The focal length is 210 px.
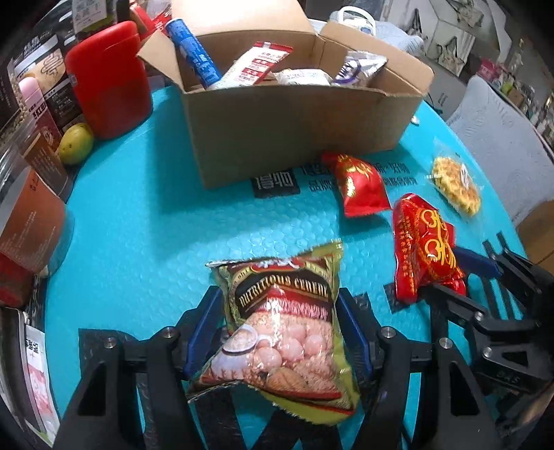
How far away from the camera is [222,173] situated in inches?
6.06

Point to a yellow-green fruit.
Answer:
(74, 144)

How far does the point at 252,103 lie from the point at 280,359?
0.13 m

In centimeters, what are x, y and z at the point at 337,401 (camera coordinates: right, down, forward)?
(2.3, 6.2, 5.8)

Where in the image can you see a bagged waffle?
[455, 185]

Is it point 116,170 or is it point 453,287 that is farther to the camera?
point 116,170

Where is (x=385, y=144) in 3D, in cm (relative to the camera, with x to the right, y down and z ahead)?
(12.3, -10.1, 20.1)

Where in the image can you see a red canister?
(107,80)

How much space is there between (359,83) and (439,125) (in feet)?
0.77

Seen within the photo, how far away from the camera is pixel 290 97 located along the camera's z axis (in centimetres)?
11.0

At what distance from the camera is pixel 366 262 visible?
145 millimetres

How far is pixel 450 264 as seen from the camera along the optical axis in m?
0.11

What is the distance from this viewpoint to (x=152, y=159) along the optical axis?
0.590 feet

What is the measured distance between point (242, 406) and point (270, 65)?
0.941 ft

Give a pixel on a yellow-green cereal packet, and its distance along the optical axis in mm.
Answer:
[280,332], 72 mm

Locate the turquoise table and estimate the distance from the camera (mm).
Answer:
(139, 225), 144 mm

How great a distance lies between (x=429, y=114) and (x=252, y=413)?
1.703 ft

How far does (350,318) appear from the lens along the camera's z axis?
83mm

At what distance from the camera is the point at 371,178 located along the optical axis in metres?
0.15

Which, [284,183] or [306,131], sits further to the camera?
[284,183]

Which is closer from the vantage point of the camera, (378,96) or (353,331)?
(353,331)

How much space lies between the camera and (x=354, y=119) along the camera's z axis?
14.4 centimetres

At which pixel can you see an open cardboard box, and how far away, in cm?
(294, 138), 14.8 cm
